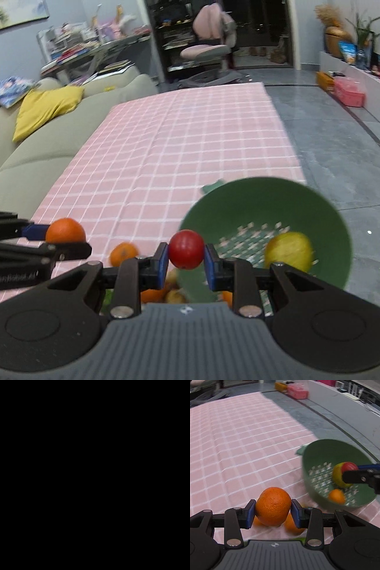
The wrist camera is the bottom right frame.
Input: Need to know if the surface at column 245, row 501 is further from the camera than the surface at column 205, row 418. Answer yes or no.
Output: no
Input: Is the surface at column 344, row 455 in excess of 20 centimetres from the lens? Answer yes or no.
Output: yes
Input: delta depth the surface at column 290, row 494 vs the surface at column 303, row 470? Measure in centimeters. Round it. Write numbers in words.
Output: six centimetres
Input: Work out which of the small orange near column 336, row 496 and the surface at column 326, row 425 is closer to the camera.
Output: the small orange near column 336, row 496
